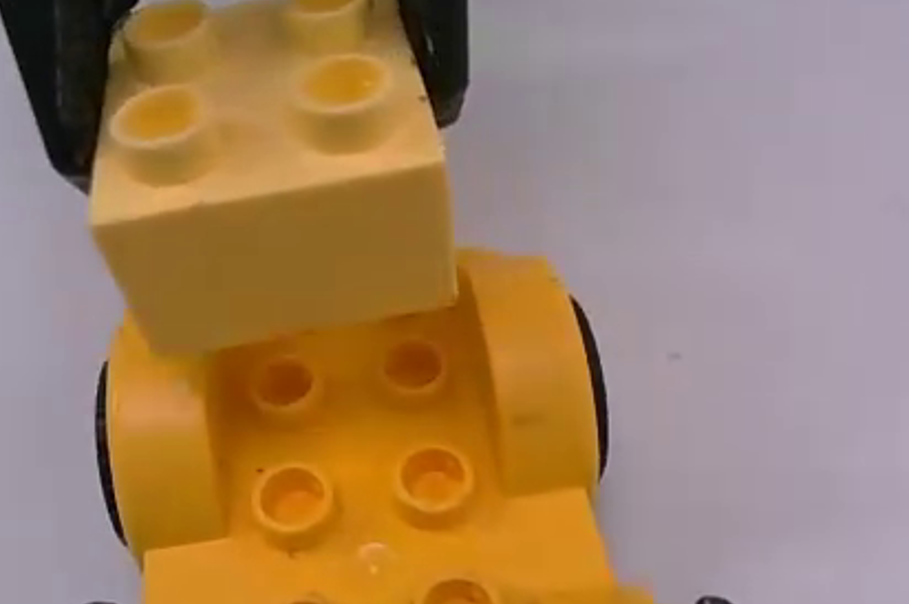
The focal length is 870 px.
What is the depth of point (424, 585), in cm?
8.6
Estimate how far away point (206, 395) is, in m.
0.096
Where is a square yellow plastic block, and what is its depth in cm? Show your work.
Pixel: (287, 247)
Opposite edges: (91, 193), (439, 132)
Size in the image = sqrt((439 - 91)**2 + (193 - 132)**2) = 353 px
Actual size ~ 3.2 cm
Depth = focal length * actual size / size in the image = 870 * 3.2 / 353 = 7.9 cm
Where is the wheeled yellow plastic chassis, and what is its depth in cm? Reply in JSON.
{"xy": [369, 534], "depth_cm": 9.5}
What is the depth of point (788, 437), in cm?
12.8
